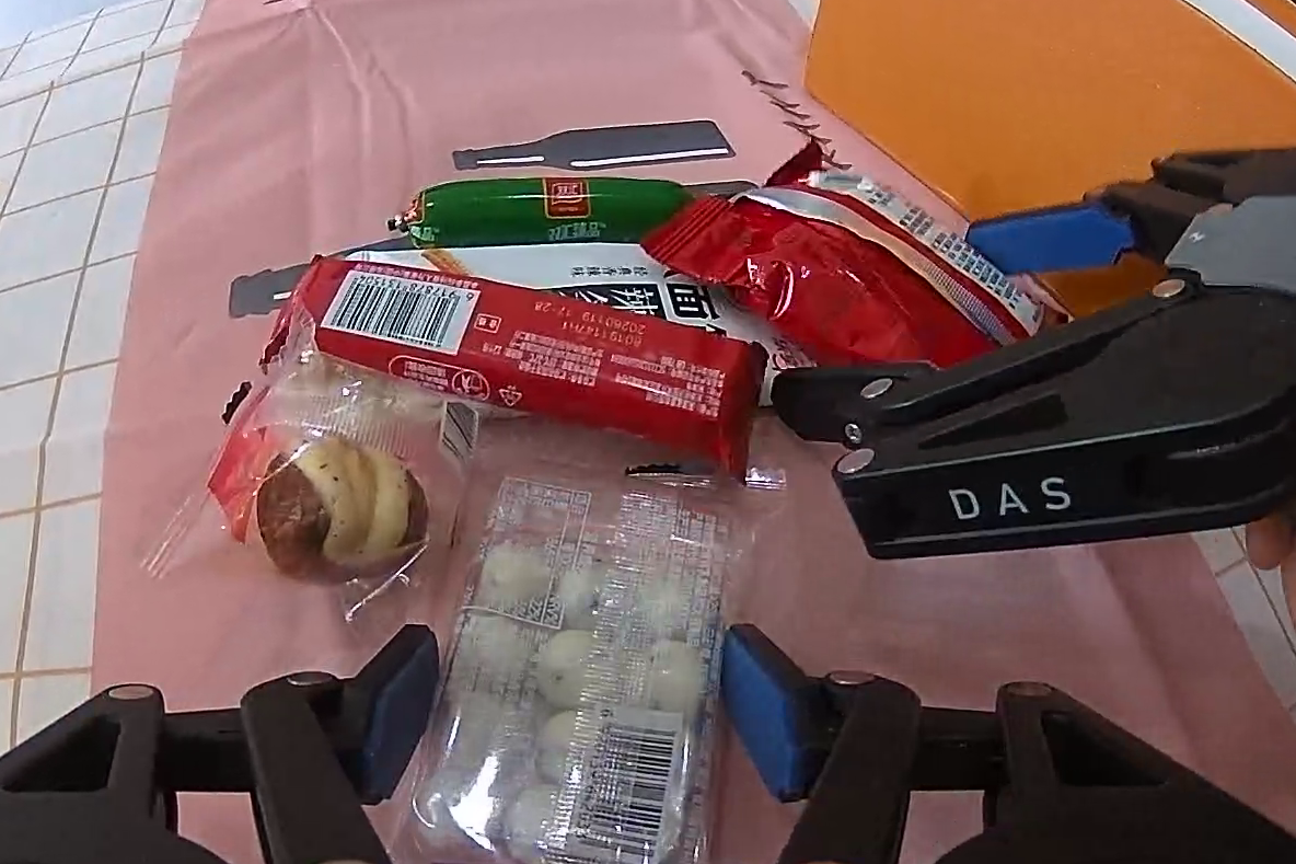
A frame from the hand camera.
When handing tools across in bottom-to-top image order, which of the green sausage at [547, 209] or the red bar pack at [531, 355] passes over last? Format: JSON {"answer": "the green sausage"}
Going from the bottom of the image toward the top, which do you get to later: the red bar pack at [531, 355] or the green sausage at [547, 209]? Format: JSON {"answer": "the green sausage"}
